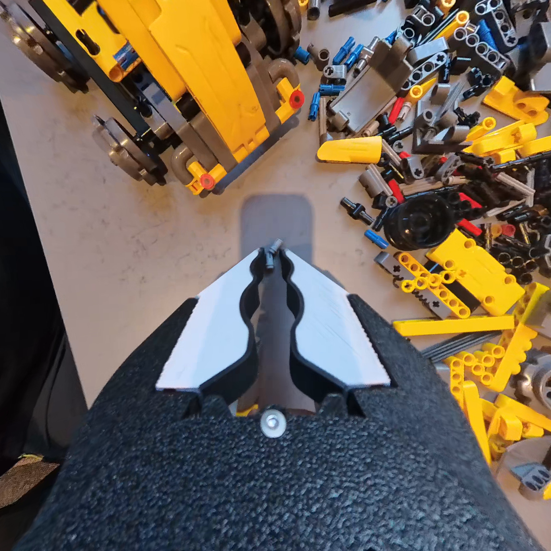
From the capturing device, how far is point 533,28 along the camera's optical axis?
0.419 feet

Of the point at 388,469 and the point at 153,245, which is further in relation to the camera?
the point at 153,245

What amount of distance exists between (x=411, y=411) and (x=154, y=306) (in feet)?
0.511

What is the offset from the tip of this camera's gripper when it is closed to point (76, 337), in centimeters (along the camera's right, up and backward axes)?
(-13.9, -5.8, -0.9)

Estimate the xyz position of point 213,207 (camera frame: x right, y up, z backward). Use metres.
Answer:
(-0.042, 0.045, -0.155)

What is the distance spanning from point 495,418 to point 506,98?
0.195 m

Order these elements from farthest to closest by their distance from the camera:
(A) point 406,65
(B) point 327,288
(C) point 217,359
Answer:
(A) point 406,65
(B) point 327,288
(C) point 217,359

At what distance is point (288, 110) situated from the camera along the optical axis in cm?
12.7

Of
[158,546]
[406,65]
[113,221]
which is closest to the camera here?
[158,546]

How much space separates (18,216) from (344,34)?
0.332 m

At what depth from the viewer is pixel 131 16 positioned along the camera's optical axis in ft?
0.266

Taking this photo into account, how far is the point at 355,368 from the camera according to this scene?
0.223 feet

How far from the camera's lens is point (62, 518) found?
4.1 centimetres

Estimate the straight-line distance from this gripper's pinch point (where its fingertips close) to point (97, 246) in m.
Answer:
0.123

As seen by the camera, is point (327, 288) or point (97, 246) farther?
point (97, 246)

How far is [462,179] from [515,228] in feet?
0.150

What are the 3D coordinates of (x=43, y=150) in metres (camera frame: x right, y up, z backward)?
(-0.160, 0.086, -0.159)

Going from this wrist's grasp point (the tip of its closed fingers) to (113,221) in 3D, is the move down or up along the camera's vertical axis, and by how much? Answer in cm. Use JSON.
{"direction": "up", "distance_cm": 2.3}

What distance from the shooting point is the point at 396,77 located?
0.131 m

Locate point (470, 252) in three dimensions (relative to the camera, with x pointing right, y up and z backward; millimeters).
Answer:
(119, 14, -141)

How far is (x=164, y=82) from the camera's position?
95 millimetres

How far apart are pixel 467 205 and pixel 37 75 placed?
294 millimetres

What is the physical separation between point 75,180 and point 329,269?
0.184m

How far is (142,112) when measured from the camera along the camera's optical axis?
0.372 ft

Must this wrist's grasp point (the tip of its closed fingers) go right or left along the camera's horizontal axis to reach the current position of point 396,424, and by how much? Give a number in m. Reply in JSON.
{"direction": "right", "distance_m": 0.029}

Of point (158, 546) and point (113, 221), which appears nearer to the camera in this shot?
point (158, 546)

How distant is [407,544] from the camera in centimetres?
3.7
